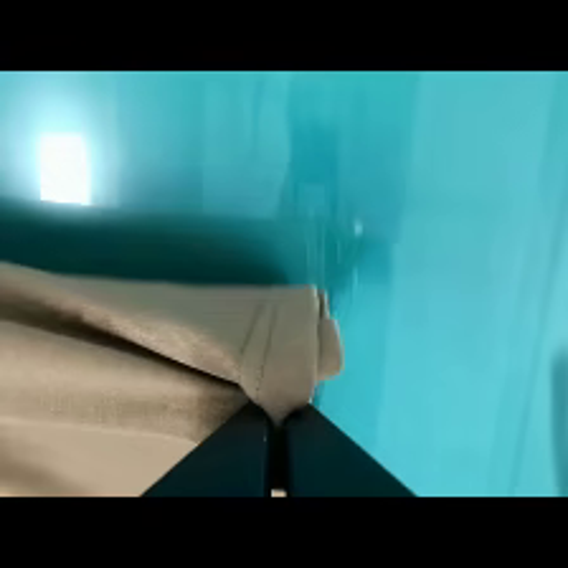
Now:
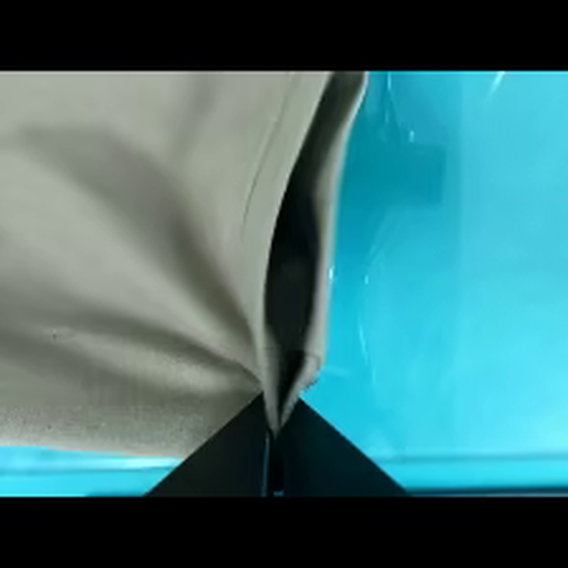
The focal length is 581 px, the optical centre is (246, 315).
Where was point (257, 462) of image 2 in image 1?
on the gripper
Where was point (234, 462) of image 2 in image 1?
on the gripper
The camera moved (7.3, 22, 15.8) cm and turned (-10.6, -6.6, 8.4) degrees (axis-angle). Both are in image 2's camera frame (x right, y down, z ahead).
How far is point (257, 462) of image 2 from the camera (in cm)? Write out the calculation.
Same point in image 1: it moves with the camera, so can't triangulate
Depth by eye: about 12.0 cm
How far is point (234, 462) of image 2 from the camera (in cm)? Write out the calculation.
Same point in image 1: it moves with the camera, so can't triangulate
Depth by eye: about 11.9 cm
